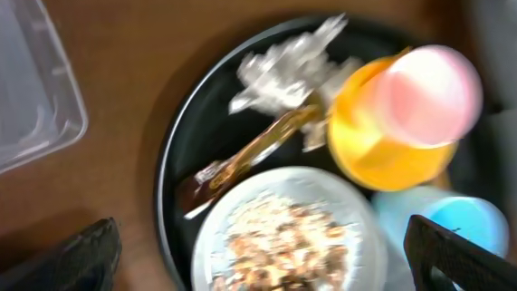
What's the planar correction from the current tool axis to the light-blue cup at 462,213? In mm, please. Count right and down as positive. 169, 103
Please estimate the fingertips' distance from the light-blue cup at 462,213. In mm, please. 232
